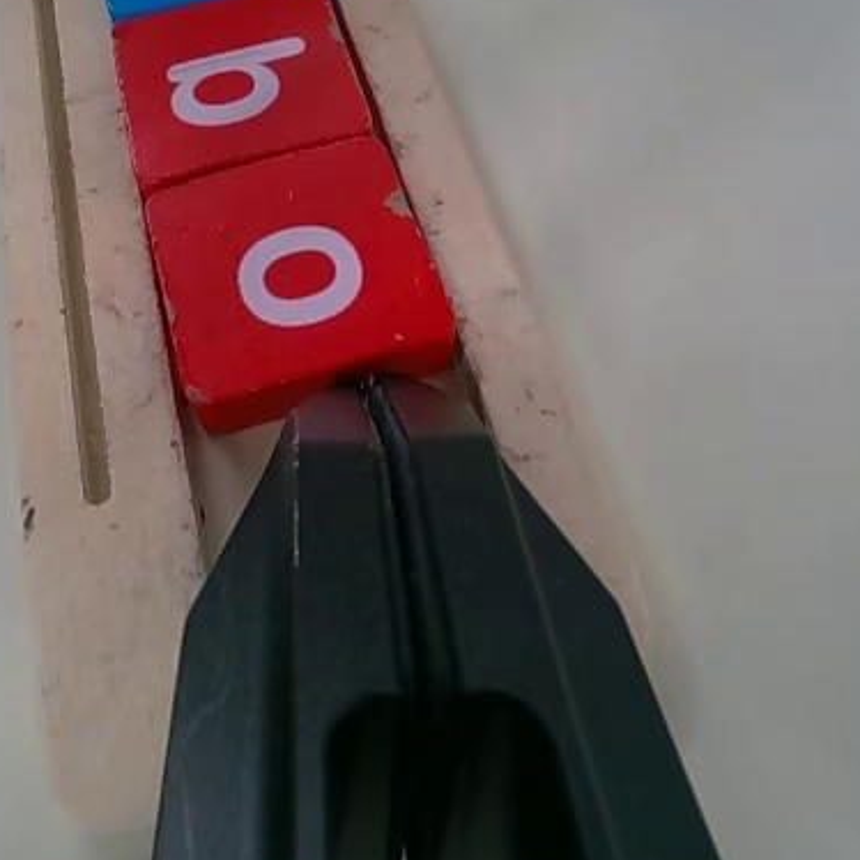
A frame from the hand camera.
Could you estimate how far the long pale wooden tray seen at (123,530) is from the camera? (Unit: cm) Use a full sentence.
From where the picture was taken, the long pale wooden tray seen at (123,530) is about 9.8 cm away.
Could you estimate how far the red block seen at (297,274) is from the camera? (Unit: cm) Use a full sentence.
From where the picture was taken, the red block seen at (297,274) is about 10.3 cm away.
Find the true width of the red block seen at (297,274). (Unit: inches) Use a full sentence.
The width across the red block seen at (297,274) works out to 1.2 in.
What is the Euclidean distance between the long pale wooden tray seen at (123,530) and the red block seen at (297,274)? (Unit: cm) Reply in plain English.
Straight-line distance, the long pale wooden tray seen at (123,530) to the red block seen at (297,274): 3.4 cm.
